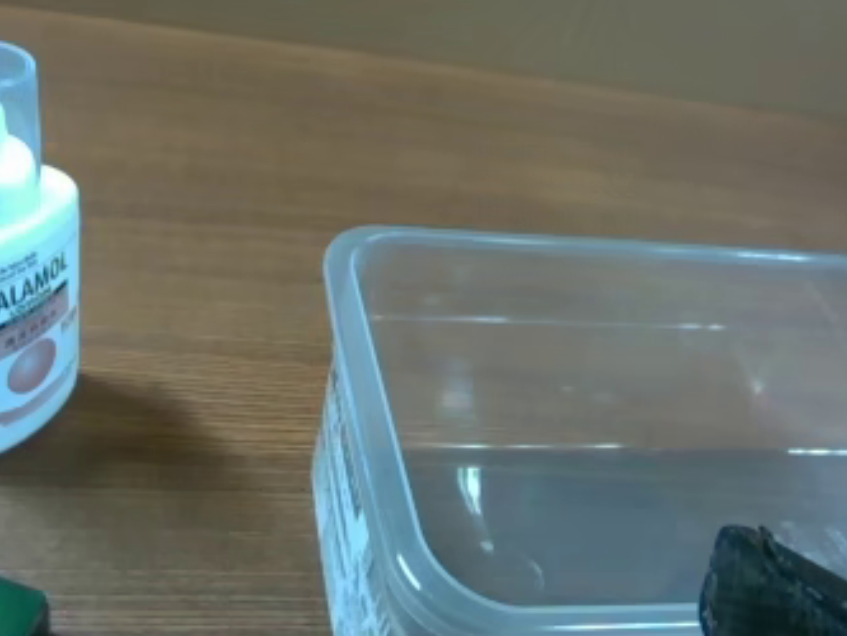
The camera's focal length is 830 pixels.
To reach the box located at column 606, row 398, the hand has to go right.
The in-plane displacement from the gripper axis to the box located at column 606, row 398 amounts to 108 mm right and 100 mm down.
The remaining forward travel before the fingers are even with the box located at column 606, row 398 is 180 mm.
